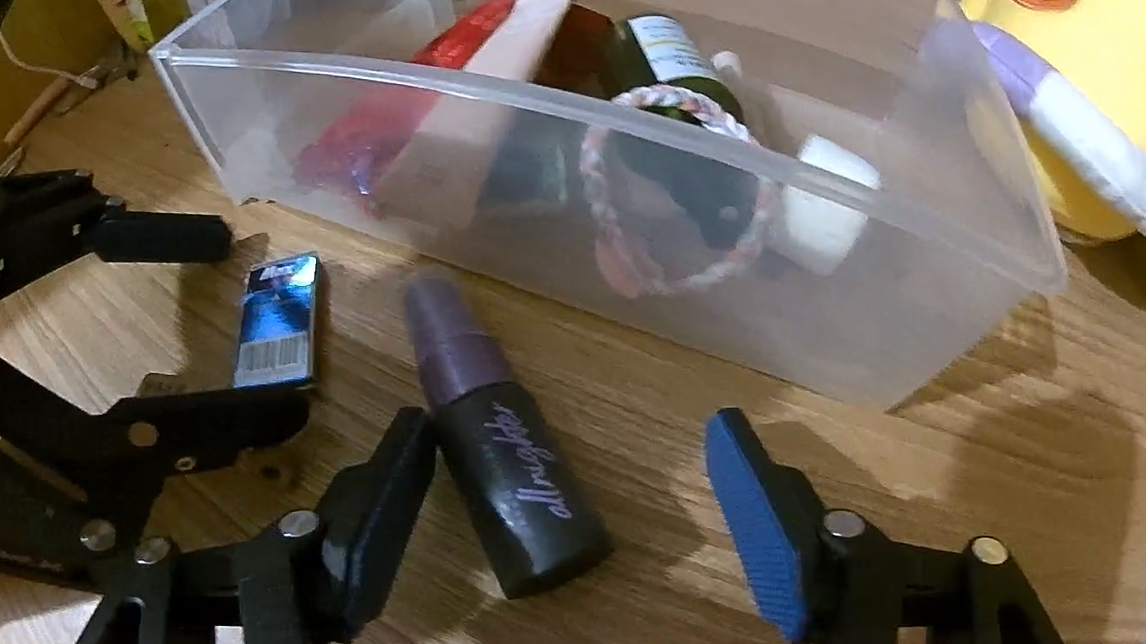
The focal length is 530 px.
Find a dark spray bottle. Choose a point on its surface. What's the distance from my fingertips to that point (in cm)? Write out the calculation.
Where the fingertips would meet: at (572, 433), depth ≈ 12.9 cm
Dark spray bottle: at (535, 521), depth ≈ 9.6 cm
Ahead = object depth - fingertip depth = 9.6 - 12.9 = -3.3 cm
Right of the fingertips ≈ -0.7 cm
Down from the fingertips ≈ 0.9 cm
Straight-line distance = sqrt(ahead^2 + right^2 + down^2) = sqrt((-3.3)^2 + (-0.7)^2 + 0.9^2) = 3.5 cm
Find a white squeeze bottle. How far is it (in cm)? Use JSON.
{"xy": [435, 180], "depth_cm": 13.0}
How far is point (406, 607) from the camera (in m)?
0.108
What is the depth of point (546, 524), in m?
0.095
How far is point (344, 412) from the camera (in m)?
0.138
